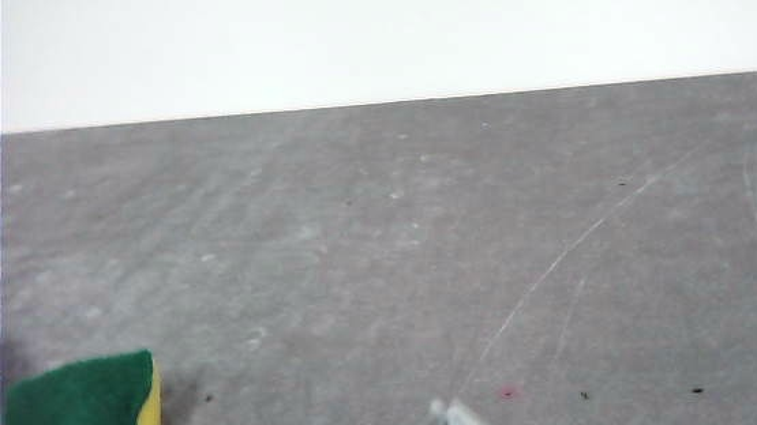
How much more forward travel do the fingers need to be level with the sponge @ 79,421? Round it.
12 cm in the pointing direction.

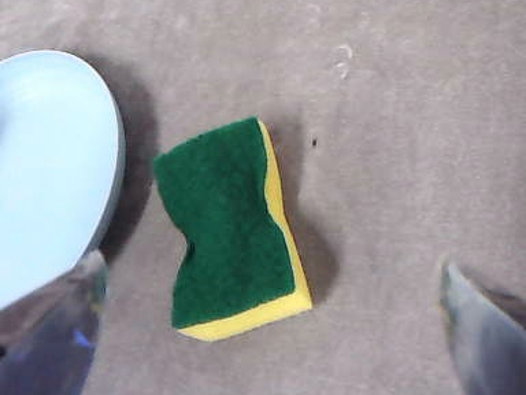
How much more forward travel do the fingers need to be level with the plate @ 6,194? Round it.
28 cm in the pointing direction.

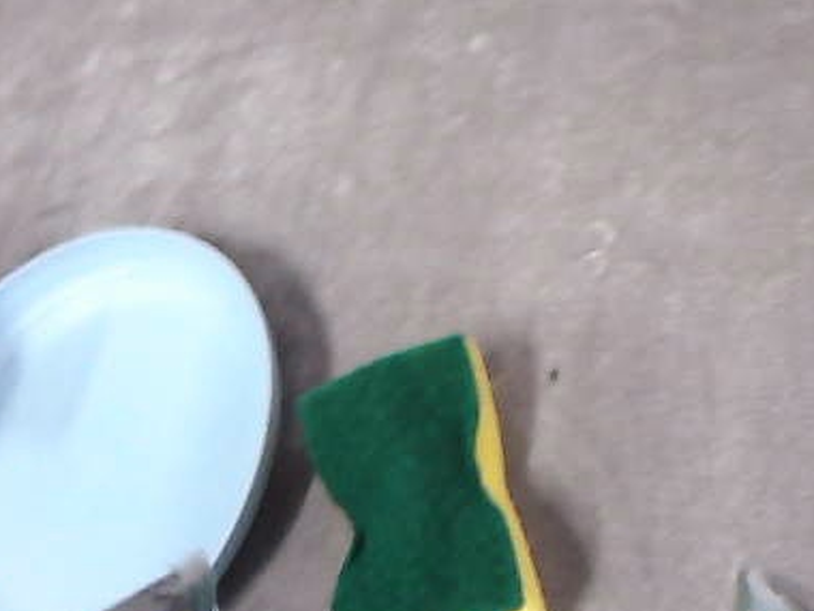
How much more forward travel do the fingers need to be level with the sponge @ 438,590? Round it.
13 cm in the pointing direction.

